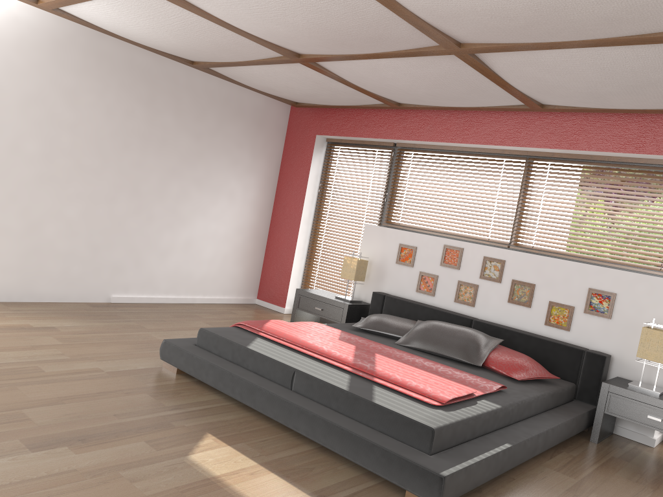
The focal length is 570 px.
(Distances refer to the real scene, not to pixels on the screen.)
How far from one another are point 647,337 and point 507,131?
2116 millimetres

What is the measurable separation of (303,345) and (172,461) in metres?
1.33

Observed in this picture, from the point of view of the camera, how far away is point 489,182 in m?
5.37

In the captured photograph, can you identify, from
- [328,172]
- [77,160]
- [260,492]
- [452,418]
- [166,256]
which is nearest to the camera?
[260,492]

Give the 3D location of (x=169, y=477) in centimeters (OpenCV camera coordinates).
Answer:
(-68, 96, 240)

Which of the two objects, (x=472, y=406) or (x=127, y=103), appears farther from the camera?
(x=127, y=103)

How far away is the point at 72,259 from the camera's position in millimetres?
5221

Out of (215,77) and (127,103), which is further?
(215,77)

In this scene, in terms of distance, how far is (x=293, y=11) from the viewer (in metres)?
3.31

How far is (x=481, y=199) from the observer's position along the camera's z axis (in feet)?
17.8

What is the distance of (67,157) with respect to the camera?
5.03 m

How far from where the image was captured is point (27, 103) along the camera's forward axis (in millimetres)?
4714

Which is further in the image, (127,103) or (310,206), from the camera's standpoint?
(310,206)

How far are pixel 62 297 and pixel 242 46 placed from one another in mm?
2783

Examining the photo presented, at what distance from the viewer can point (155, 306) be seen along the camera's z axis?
5781 millimetres

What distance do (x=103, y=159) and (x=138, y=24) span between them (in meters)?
1.52

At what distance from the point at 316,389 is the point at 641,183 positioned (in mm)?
3212

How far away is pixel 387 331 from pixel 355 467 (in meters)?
1.93

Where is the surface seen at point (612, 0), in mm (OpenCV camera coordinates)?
(1220, -1076, 2496)

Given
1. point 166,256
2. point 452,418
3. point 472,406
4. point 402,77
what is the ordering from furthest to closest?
point 166,256 → point 402,77 → point 472,406 → point 452,418

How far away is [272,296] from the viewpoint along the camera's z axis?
6.85 meters

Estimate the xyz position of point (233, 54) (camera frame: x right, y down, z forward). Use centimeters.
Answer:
(-79, -157, 462)

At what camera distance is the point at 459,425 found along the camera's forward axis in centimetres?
287
